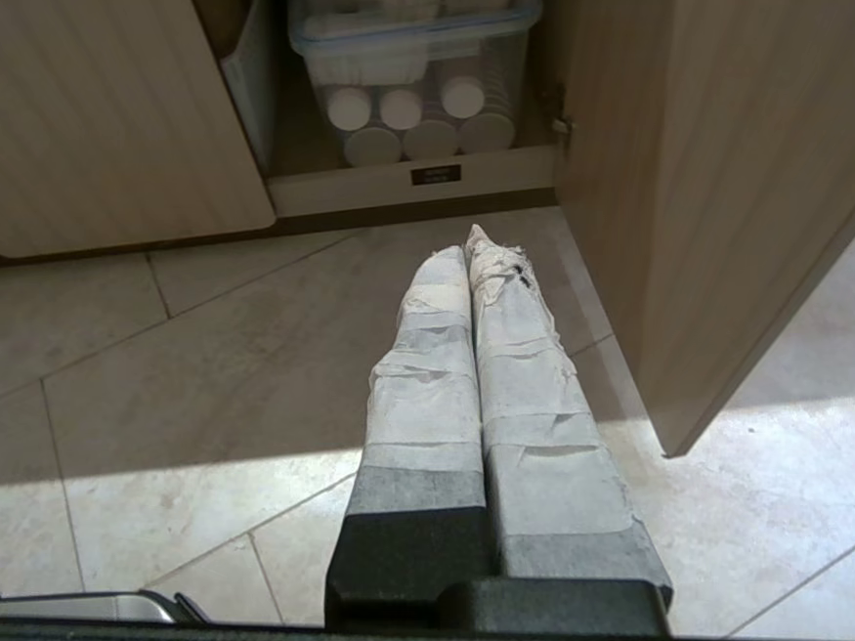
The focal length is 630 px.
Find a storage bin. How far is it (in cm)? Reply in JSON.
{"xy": [411, 12], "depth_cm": 79.2}
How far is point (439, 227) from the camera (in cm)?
95.3
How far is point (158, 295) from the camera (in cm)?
92.1
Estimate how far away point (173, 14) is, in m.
0.63
